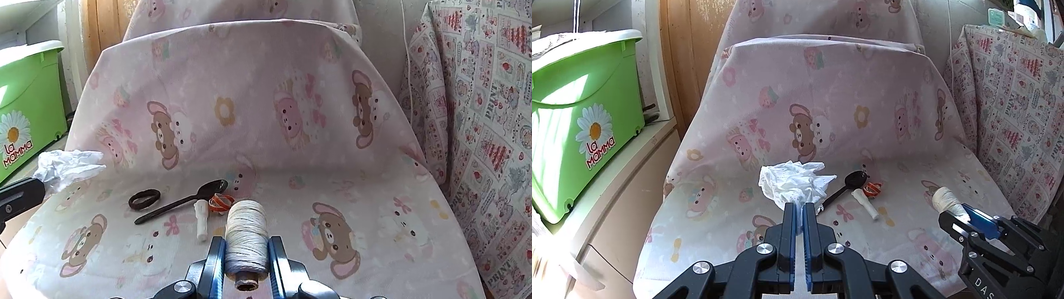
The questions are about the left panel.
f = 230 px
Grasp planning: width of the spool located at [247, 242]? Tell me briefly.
About 2.1 centimeters.
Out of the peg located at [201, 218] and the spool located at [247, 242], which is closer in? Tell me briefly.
The spool, it seems.
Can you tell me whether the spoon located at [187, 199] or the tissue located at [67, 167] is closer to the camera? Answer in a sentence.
The nearer one is the tissue.
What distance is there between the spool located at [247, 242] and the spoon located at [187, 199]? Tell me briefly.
Roughly 16.0 centimeters.
